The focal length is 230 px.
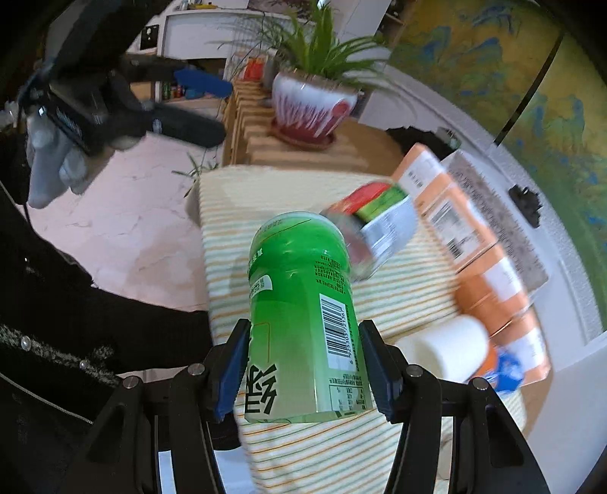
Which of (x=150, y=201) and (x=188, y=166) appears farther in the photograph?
(x=188, y=166)

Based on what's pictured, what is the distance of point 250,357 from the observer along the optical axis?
3.61 inches

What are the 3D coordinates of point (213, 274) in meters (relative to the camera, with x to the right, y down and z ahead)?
(-0.088, 0.011, 0.215)

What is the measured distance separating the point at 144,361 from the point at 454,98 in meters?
2.265

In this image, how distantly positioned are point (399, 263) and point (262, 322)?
247 millimetres

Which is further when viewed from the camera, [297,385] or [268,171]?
[268,171]

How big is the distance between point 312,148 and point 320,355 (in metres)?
0.435

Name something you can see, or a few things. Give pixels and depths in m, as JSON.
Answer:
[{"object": "green cup", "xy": [303, 315], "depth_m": 0.096}]

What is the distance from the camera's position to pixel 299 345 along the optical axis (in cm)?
8.8

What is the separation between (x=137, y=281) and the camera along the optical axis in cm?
83.1

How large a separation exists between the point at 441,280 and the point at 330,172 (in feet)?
0.797

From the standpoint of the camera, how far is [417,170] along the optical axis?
358 millimetres

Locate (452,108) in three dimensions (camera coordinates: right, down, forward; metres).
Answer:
(1.162, -1.218, 1.263)

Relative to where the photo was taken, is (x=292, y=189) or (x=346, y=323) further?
(x=292, y=189)

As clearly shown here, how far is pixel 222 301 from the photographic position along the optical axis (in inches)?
8.05

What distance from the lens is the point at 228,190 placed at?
0.278 metres

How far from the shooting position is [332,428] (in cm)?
17.0

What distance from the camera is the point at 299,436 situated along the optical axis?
0.159 meters
